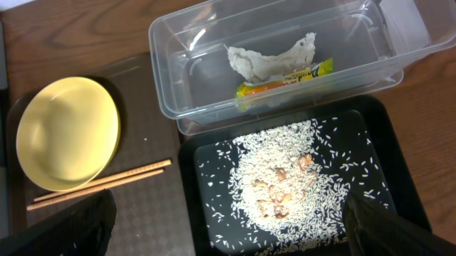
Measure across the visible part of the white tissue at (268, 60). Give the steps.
Real size ≈ 11.7 cm
Edge pixels: (232, 67), (314, 52)
Size in the image = sqrt((314 - 232)^2 + (67 - 52)^2) = 83 px
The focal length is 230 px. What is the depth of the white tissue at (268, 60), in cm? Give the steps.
Depth = focal length * real size / size in the image = 230 * 11.7 / 83 = 32.4 cm
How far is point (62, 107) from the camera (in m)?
0.397
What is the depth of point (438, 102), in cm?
31.3
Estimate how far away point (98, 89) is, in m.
0.381
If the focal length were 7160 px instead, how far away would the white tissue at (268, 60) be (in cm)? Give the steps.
Depth = focal length * real size / size in the image = 7160 * 11.7 / 83 = 1009.3 cm
